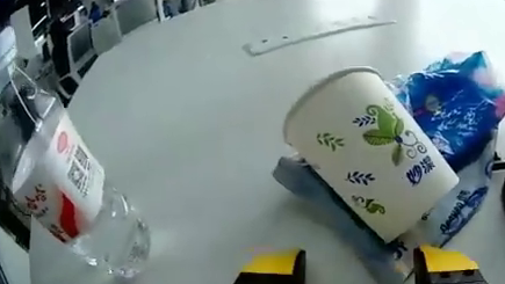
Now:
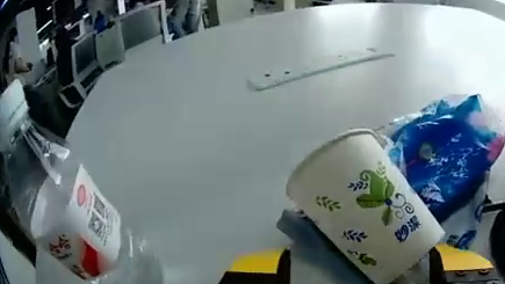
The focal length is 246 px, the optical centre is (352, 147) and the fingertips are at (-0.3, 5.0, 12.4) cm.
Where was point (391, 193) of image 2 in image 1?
[401, 130]
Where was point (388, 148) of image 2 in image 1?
[394, 92]
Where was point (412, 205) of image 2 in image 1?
[425, 145]
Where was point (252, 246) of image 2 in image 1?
[247, 205]
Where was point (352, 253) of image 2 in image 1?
[357, 200]
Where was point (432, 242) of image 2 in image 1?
[444, 191]
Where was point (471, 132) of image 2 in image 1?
[476, 89]
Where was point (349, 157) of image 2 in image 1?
[352, 92]
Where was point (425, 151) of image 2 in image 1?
[431, 103]
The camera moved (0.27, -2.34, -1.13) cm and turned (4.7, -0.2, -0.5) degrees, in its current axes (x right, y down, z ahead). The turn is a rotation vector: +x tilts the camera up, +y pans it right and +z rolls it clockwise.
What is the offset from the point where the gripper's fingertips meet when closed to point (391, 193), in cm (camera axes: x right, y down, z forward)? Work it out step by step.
In image 1: (401, 130)
Lens distortion: small
Corrected for the turn = (401, 130) rotated by (-4.7, 0.2, 0.5) degrees = (402, 151)
Shift in y = 151 - 193 = -42 px
Pixels from centre = 151 - 147 = 4 px
Depth = (focal length · move down - pixels from centre · move ahead) / shift = (246 · (-2.34) - 4 · (-1.13)) / (-42) = (-575.64 - (-4.52)) / (-42) = -571.12 / (-42) = 13.6 cm
Right of the camera = (x - centre x) · depth / focal length = (391 - 352) · 13.6 / 246 = 2.2 cm
Down from the camera = (y - centre y) · depth / focal length = (193 - 147) · 13.6 / 246 = 2.5 cm
From the fingertips = (right, down, depth) - fingertips = (2.2, 2.5, 13.6) - (-0.3, 5.0, 12.4) = (2.5, -2.5, 1.2) cm
Would closing now pinch that exact spot? no
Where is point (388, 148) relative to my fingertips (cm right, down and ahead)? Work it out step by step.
In image 1: (394, 92)
Lens distortion: small
Corrected for the turn = (394, 92) rotated by (-4.7, 0.2, 0.5) degrees = (395, 113)
Shift in y = 113 - 148 = -35 px
Pixels from centre = 113 - 147 = -34 px
Depth = (focal length · move down - pixels from centre · move ahead) / shift = (246 · (-2.34) - (-34) · (-1.13)) / (-35) = (-575.64 - 38.42) / (-35) = -614.06 / (-35) = 17.5 cm
Right of the camera = (x - centre x) · depth / focal length = (388 - 352) · 17.5 / 246 = 2.6 cm
Down from the camera = (y - centre y) · depth / focal length = (148 - 147) · 17.5 / 246 = 0.1 cm
From the fingertips = (right, down, depth) - fingertips = (2.6, 0.1, 17.5) - (-0.3, 5.0, 12.4) = (2.9, -4.9, 5.1) cm
Would closing now pinch that exact spot? no
